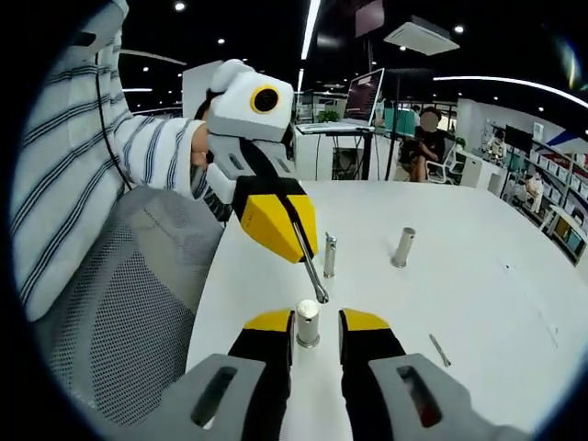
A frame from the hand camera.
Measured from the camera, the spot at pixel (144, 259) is 200 mm away.
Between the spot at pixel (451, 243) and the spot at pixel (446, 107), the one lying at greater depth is the spot at pixel (446, 107).
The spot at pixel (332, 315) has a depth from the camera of 217 mm.
